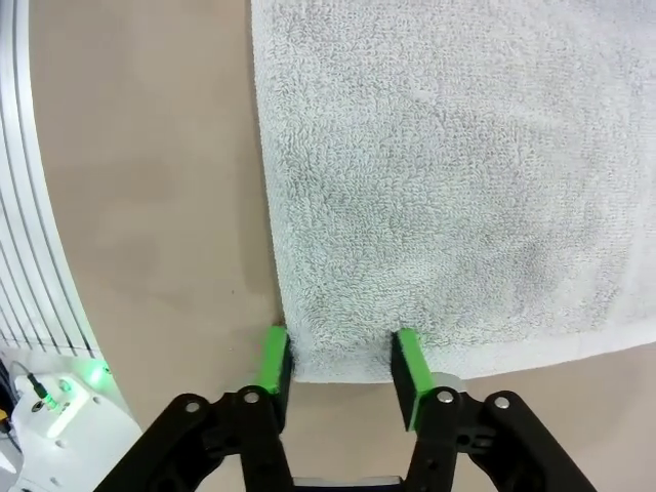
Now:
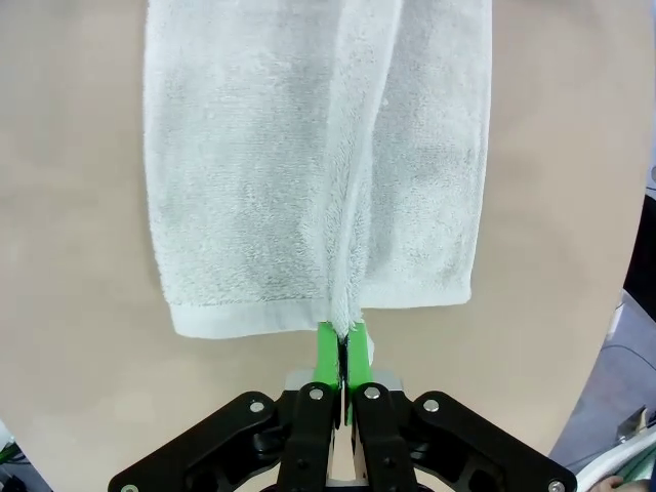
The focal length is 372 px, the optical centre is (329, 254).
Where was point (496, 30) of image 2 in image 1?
out of view
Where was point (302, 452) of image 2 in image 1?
on the gripper
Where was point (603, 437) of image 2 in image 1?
out of view
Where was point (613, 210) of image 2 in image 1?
out of view
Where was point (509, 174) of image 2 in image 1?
out of view
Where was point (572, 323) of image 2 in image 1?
out of view
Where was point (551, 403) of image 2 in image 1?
out of view
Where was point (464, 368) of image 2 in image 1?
out of view
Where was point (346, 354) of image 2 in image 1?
on the gripper
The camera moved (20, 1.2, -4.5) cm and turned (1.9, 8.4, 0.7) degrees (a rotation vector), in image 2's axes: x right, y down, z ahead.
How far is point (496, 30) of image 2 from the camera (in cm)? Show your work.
Same point in image 1: out of view, so can't triangulate
Depth ≈ 16.6 cm
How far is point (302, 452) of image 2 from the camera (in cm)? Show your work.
Same point in image 1: it moves with the camera, so can't triangulate
Depth ≈ 8.2 cm
